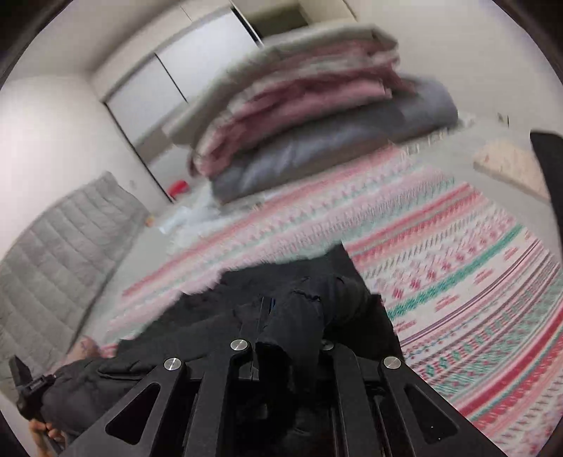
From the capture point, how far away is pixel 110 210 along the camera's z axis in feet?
3.901

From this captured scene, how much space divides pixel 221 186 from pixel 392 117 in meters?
0.608

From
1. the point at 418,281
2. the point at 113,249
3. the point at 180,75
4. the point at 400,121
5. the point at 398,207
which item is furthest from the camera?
the point at 180,75

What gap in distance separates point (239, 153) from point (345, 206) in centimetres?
41.1

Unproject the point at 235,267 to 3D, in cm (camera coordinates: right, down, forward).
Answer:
(-11.7, 5.1, 53.1)

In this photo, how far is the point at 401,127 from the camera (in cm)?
52.0

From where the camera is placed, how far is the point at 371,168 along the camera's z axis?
574mm

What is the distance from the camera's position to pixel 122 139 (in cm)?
169.3

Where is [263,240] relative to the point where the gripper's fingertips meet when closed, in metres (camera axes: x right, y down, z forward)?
(-0.052, -0.054, 0.438)

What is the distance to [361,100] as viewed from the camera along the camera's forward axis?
19.80 inches

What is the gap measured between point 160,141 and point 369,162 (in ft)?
6.987

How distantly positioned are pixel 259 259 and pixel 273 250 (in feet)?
0.124

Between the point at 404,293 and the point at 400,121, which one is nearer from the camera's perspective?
the point at 404,293

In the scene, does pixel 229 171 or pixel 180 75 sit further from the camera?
pixel 180 75

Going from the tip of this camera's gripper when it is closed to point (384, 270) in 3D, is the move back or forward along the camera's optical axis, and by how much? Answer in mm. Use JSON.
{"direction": "forward", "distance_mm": 199}

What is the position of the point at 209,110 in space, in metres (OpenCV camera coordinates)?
(-0.241, -0.455, 0.591)

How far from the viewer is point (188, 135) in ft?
2.163

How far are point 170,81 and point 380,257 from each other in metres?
2.343

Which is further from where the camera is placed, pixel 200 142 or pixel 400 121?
pixel 200 142

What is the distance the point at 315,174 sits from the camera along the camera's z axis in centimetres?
67.3

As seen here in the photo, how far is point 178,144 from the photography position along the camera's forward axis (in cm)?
68.8

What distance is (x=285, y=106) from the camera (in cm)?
55.3

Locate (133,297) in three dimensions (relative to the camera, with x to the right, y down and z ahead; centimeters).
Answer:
(-62.4, 21.3, 73.8)

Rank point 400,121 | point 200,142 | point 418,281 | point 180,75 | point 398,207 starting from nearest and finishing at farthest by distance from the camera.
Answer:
point 418,281, point 398,207, point 400,121, point 200,142, point 180,75

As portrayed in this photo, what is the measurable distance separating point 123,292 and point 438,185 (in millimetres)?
1264

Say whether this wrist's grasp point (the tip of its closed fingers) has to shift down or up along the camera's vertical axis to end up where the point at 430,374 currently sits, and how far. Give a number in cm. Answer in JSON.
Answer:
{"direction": "down", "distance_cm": 11.6}

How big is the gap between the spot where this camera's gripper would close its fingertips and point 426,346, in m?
0.217
